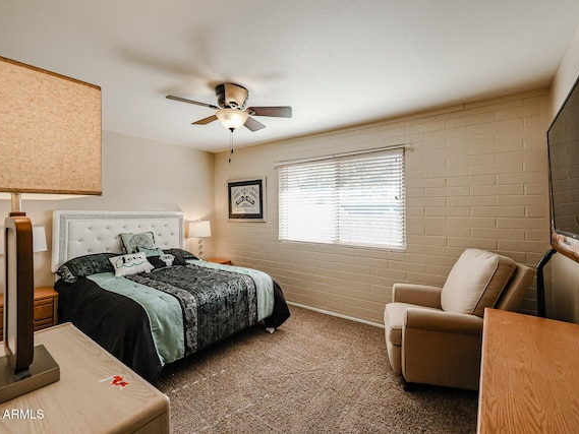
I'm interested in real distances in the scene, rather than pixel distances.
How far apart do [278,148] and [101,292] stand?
2.78 m

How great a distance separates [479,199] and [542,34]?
138cm

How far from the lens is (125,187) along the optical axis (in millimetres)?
3928

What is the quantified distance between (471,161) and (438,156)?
1.01 ft

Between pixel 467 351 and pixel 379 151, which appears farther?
pixel 379 151

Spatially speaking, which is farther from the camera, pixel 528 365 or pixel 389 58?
pixel 389 58

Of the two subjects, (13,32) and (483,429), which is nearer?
(483,429)

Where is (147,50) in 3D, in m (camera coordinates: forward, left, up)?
(1.88, 0.95, 1.11)

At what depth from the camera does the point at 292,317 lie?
11.6ft

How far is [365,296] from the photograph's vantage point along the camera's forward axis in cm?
333

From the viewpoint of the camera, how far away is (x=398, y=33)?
1696mm

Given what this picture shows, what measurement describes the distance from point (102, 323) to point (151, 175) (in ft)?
8.30

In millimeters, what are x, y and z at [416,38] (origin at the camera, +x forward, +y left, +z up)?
(1741, -805, 1130)

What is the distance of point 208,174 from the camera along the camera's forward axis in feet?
16.3

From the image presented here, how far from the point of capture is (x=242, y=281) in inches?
115

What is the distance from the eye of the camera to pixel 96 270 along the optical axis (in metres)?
3.18

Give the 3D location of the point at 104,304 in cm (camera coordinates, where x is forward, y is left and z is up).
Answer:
(233, 152, -72)

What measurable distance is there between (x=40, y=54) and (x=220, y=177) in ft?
10.3

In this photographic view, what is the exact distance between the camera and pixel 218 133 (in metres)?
3.80

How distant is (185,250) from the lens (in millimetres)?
4445

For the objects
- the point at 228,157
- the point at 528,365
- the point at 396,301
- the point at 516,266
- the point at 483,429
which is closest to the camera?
the point at 483,429

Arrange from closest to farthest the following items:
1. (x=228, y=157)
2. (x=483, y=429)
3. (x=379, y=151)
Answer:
(x=483, y=429)
(x=379, y=151)
(x=228, y=157)

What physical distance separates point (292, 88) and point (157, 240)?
117 inches
